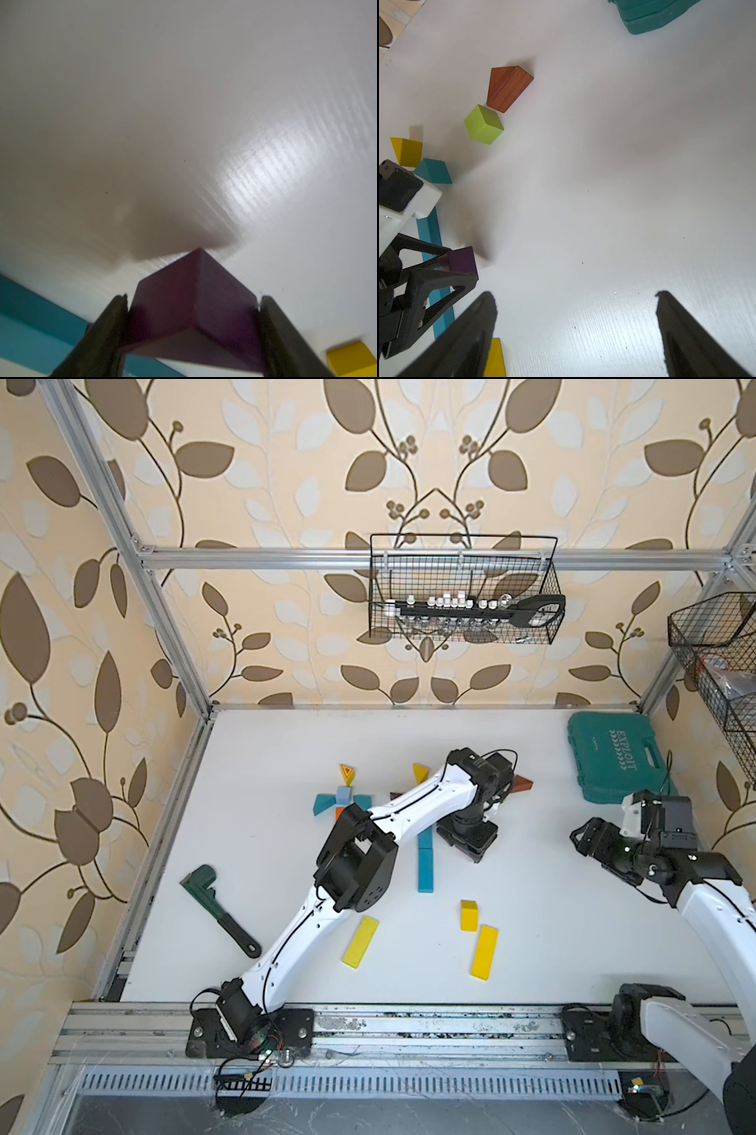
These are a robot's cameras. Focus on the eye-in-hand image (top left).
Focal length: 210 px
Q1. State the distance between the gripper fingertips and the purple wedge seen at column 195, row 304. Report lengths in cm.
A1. ~3.3 centimeters.

